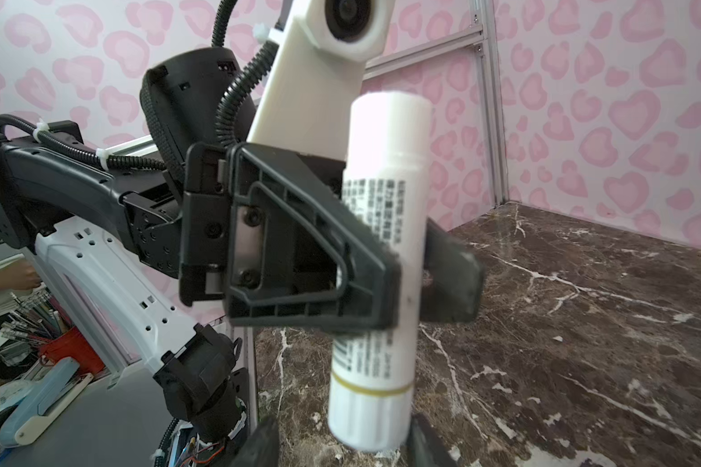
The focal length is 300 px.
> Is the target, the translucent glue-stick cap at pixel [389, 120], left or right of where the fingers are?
right
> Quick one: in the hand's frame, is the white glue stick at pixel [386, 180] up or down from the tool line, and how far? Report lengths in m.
up 0.064
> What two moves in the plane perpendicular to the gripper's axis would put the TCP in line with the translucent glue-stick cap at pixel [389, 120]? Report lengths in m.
right 0.014; up 0.077
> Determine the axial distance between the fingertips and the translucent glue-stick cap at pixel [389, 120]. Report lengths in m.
0.022
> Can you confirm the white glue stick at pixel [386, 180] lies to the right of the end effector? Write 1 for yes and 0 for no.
1
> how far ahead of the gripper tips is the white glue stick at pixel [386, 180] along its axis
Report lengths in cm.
1.5
